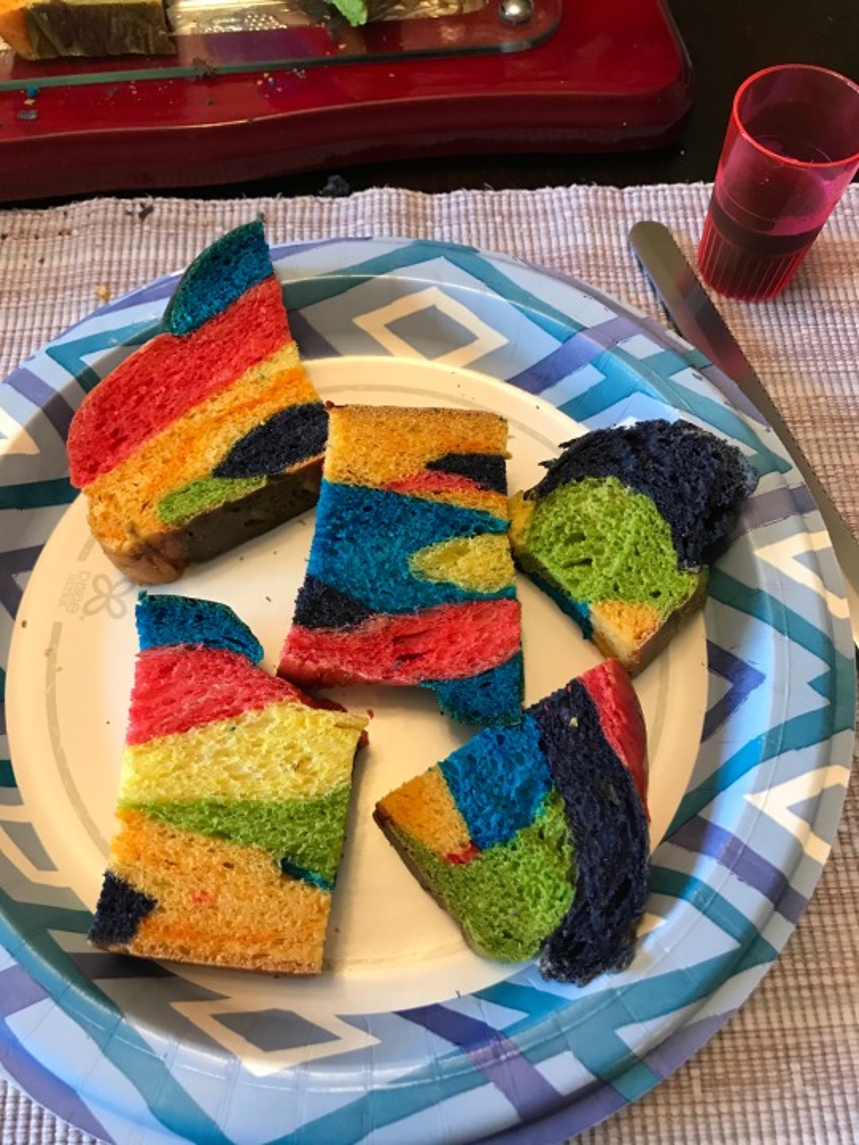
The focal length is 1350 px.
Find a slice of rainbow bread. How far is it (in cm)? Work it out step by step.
Position in the image: (223, 800)
Edge pixels: (213, 603), (233, 966)
Apparent size = √((233 - 213)² + (966 - 603)²) = 364 px
Physical size ≈ 10.5 cm
Distance from the camera = focal length × physical size / apparent size = 1350 × 10.5 / 364 = 38.9 cm
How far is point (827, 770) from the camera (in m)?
0.392
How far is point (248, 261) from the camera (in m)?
0.465
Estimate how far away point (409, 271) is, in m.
0.477
